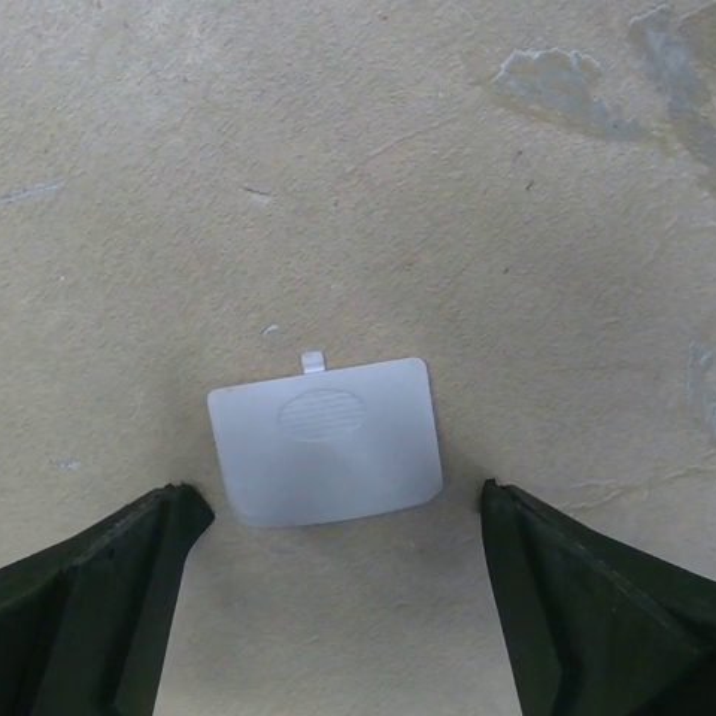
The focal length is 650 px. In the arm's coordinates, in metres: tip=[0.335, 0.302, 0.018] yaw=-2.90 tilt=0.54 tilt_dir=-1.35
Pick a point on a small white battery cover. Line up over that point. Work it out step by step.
Small white battery cover: pixel (324, 433)
Going straight down, the gripper lands at: (335, 475)
Offset right in the picture ≈ -0.002 m
Offset up in the picture ≈ 0.011 m
Picture right, in the arm's axes = (cos(yaw), sin(yaw)) = (cos(-2.90), sin(-2.90)) = (-0.971, -0.239)
Picture up, in the arm's axes = (-sin(yaw), cos(yaw)) = (0.239, -0.971)
Move = offset right * picture right + offset up * picture up = -0.002 * (-0.971, -0.239) + 0.011 * (0.239, -0.971) = (0.005, -0.010) m
Target = tip + move = (0.335, 0.302) + (0.005, -0.010) = (0.340, 0.292) m
Distance to move = sqrt(0.005^2 + (-0.010)^2) = 0.011 m
Lined up already (within 0.02 m)? 0.011 < 0.02, so yes
